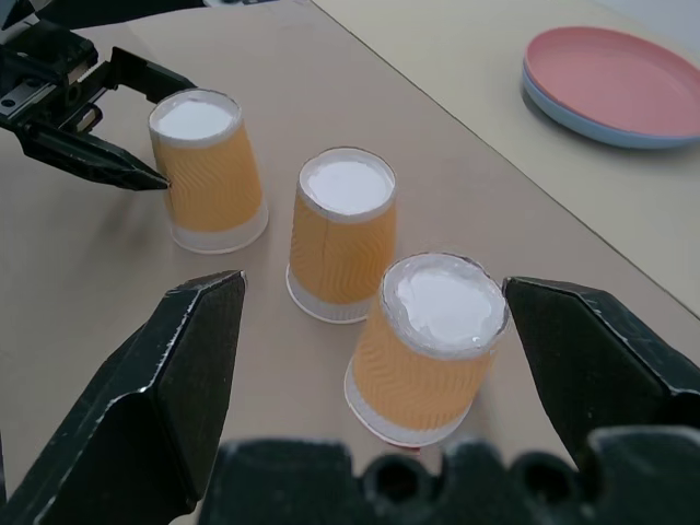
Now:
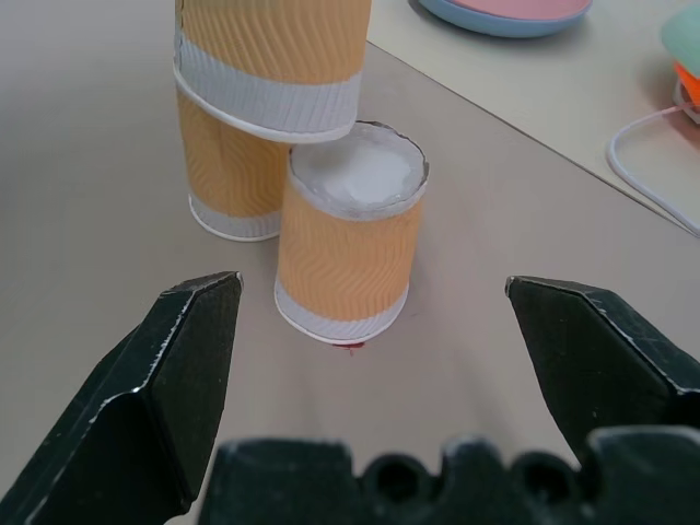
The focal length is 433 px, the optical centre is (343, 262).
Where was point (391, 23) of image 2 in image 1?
[501, 118]
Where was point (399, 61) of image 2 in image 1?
[503, 159]
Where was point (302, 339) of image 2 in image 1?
[362, 432]
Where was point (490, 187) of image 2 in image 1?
hidden
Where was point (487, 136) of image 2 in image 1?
[580, 251]
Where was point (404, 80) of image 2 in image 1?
[504, 179]
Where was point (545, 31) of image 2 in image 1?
[662, 146]
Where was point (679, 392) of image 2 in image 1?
on the gripper
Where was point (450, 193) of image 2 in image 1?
hidden
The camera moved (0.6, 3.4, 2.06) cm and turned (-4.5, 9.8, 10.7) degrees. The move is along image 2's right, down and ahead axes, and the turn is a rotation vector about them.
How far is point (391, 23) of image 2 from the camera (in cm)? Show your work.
Same point in image 1: (501, 118)
Lens distortion: small
With the camera's turn undone = (501, 118) rotated by (4.5, -9.8, -10.7) degrees = (393, 66)
Shift in y = 66 - 23 = 43 px
Pixels from centre = 66 - 262 = -196 px
Depth = (focal length * move down - pixels from centre * move ahead) / shift = (433 * 3.4 - (-196) * 2.06) / 43 = (1472.2 - (-403.76)) / 43 = 1875.96 / 43 = 43.6 cm
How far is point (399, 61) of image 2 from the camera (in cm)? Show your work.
Same point in image 1: (503, 159)
Lens distortion: small
With the camera's turn undone = (503, 159) rotated by (4.5, -9.8, -10.7) degrees = (402, 107)
Shift in y = 107 - 61 = 46 px
Pixels from centre = 107 - 262 = -155 px
Depth = (focal length * move down - pixels from centre * move ahead) / shift = (433 * 3.4 - (-155) * 2.06) / 46 = (1472.2 - (-319.3)) / 46 = 1791.5 / 46 = 38.9 cm
